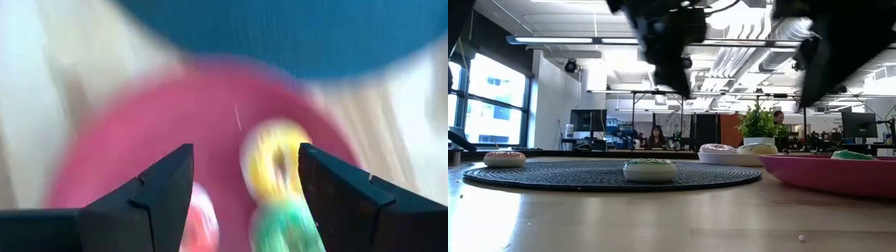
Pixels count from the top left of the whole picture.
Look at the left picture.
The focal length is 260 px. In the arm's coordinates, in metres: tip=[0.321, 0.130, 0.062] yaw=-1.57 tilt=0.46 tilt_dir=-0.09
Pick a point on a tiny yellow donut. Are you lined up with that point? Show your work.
Tiny yellow donut: at (275, 160)
Where the gripper would land: (233, 147)
Error right in the image: about 0.024 m
Error up in the image: about -0.007 m
Image right, in the arm's axes = (cos(yaw), sin(yaw)) = (cos(-1.57), sin(-1.57)) = (0.001, -1.000)
Image up, in the arm's axes = (-sin(yaw), cos(yaw)) = (1.000, 0.001)
Move = error right * image right + error up * image up = 0.024 * (0.001, -1.000) + (-0.007) * (1.000, 0.001) = (-0.007, -0.024) m
Target = tip + move = (0.321, 0.130) + (-0.007, -0.024) = (0.314, 0.106) m
Distance to move = sqrt((-0.007)^2 + (-0.024)^2) = 0.025 m
Lined up (within 0.02 m)? 0.025 >= 0.02, so no
